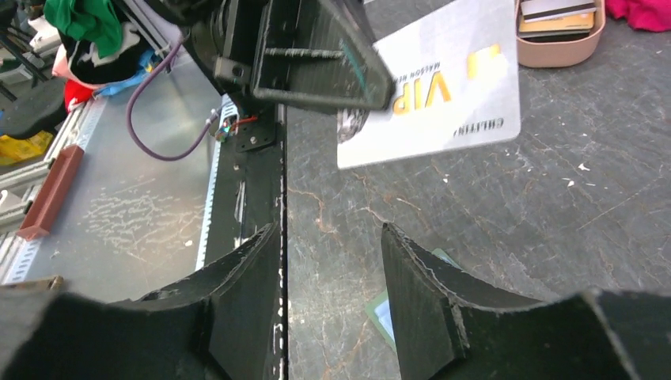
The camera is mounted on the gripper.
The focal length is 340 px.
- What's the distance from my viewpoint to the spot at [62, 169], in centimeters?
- 66.8 cm.
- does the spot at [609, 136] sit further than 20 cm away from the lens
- Yep.
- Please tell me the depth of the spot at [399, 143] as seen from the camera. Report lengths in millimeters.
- 137 mm.
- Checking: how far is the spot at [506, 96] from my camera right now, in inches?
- 4.1 in.
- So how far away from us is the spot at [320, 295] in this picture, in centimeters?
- 38.4 cm.
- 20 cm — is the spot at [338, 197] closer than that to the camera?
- Nope.
